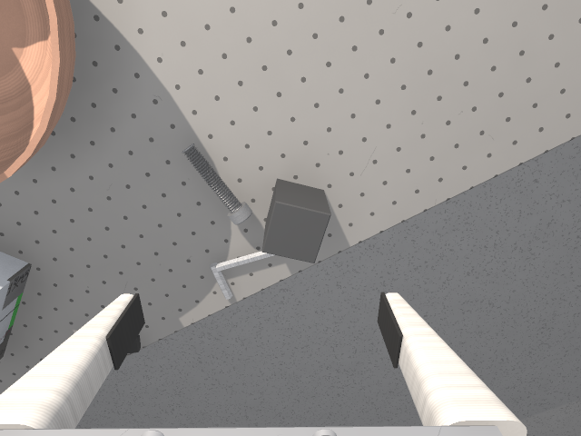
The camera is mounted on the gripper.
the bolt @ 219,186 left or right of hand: left
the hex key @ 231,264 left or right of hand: left
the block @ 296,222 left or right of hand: right
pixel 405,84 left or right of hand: right
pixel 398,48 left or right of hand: right
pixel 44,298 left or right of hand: left
